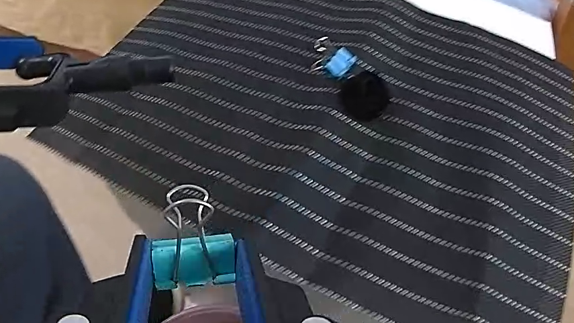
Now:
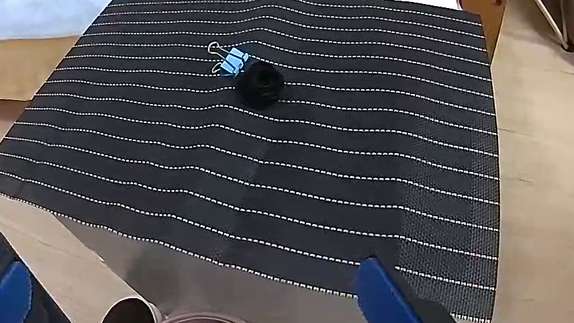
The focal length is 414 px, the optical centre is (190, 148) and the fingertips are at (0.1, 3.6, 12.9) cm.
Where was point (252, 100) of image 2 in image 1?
[355, 109]
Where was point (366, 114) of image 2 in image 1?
[463, 149]
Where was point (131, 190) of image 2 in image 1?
[215, 181]
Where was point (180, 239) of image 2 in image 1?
[266, 247]
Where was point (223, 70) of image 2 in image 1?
[326, 69]
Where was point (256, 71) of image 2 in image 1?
[364, 80]
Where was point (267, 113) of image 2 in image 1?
[369, 127]
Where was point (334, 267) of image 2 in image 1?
[416, 306]
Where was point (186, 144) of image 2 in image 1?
[281, 142]
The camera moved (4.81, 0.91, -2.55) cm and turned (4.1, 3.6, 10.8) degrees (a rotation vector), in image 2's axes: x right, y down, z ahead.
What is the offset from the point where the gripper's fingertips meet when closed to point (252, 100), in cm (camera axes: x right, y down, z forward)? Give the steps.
In image 1: (355, 109)
Lens distortion: too large to triangulate
Depth by eye ~ 31.6 cm
Right of the camera = (x - centre x) * depth / focal length = (252 - 190) * 31.6 / 414 = 4.7 cm
Down from the camera = (y - centre y) * depth / focal length = (100 - 148) * 31.6 / 414 = -3.7 cm
Offset = (right, down, depth) - fingertips = (4.7, -3.7, 31.6) - (0.1, 3.6, 12.9) = (4.6, -7.3, 18.7) cm
If I closed now, would that point be between the fingertips? no
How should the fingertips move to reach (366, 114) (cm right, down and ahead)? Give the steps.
In image 1: (463, 149)
Lens distortion: too large to triangulate
Depth by eye ~ 28.7 cm
Right of the camera ~ 13.1 cm
Down from the camera ~ -2.5 cm
Offset = (right, down, depth) - fingertips = (13.1, -2.5, 28.7) - (0.1, 3.6, 12.9) = (13.0, -6.1, 15.8) cm
If I closed now, would that point be between the fingertips? no
